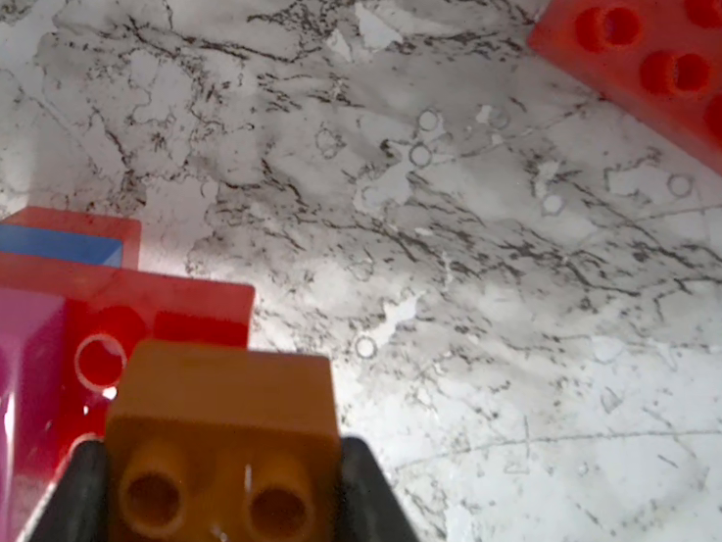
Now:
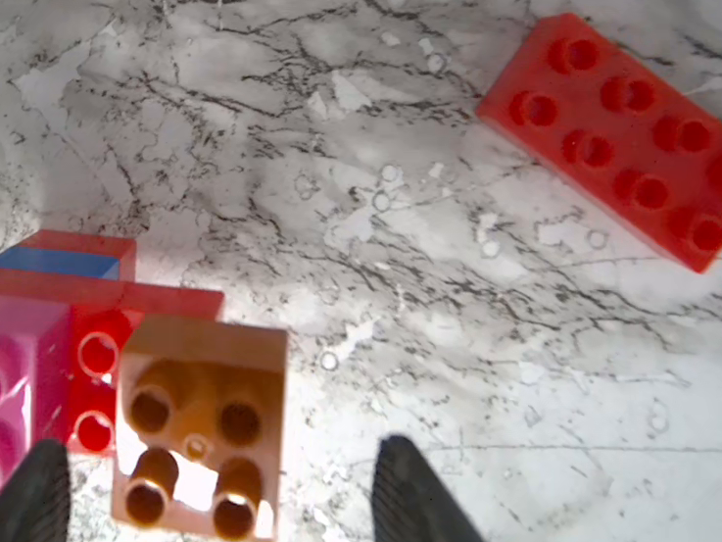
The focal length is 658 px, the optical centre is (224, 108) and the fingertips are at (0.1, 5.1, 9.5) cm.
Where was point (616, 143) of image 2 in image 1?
[711, 60]
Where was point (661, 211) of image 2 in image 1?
out of view
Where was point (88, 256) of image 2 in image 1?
[74, 236]
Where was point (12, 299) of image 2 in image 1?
out of view
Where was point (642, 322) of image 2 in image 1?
out of view
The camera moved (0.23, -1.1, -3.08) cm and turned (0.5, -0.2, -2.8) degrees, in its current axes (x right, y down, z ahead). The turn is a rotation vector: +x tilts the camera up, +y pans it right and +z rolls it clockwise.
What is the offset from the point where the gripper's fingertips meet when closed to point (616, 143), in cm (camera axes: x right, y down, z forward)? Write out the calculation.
In image 1: (711, 60)
Lens distortion: small
Corrected for the turn = (711, 60) rotated by (-0.5, 0.2, 2.8) degrees = (716, 90)
Parallax in x = 716 - 616 = 100 px
Pixels from centre = 716 - 224 = 492 px
Depth = (focal length * move right - pixels from centre * move ahead) / parallax = (658 * 0.23 - 492 * (-3.08)) / 100 = (151.34 - (-1515.36)) / 100 = 1666.7 / 100 = 16.7 cm
Right of the camera = (x - centre x) * depth / focal length = (616 - 224) * 16.7 / 658 = 9.9 cm
Down from the camera = (y - centre y) * depth / focal length = (143 - 108) * 16.7 / 658 = 0.9 cm
From the fingertips = (right, down, depth) - fingertips = (9.9, 0.9, 16.7) - (0.1, 5.1, 9.5) = (9.8, -4.2, 7.2) cm
Between the fingers? no
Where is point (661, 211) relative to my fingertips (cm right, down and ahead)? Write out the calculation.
In image 1: out of view, so can't triangulate
Depth by eye: about 16.5 cm
Right of the camera: about 11.0 cm
Down from the camera: about 2.4 cm
From the fingertips = (right, down, depth) - fingertips = (11.0, 2.4, 16.5) - (0.1, 5.1, 9.5) = (10.9, -2.7, 7.0) cm
Between the fingers? no
